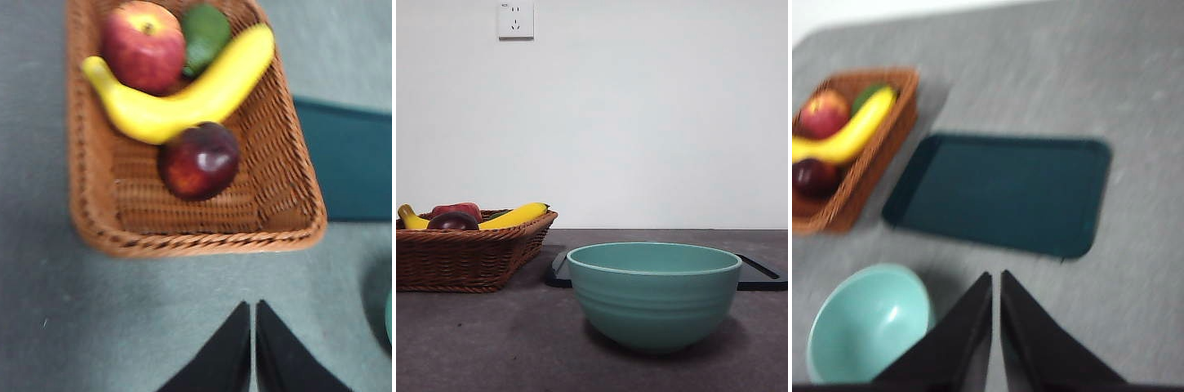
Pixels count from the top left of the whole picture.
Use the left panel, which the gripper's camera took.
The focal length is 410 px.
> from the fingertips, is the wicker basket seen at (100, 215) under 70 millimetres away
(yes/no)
no
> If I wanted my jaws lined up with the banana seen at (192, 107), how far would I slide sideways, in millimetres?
left: 54 millimetres
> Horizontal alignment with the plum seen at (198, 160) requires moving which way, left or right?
left
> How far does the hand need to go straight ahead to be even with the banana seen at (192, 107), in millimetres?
~254 millimetres
